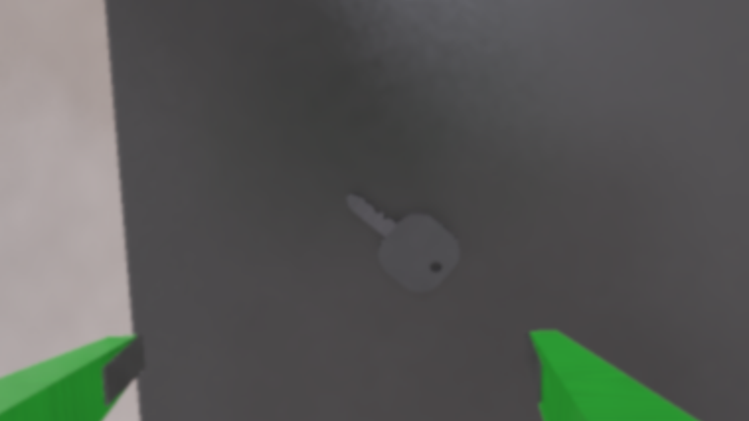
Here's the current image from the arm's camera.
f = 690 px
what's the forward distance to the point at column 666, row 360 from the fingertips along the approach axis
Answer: 8.7 cm.
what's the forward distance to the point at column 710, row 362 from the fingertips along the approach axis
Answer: 8.8 cm.
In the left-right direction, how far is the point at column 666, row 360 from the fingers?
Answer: Right by 10.6 cm.
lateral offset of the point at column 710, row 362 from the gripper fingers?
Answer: Right by 12.2 cm.
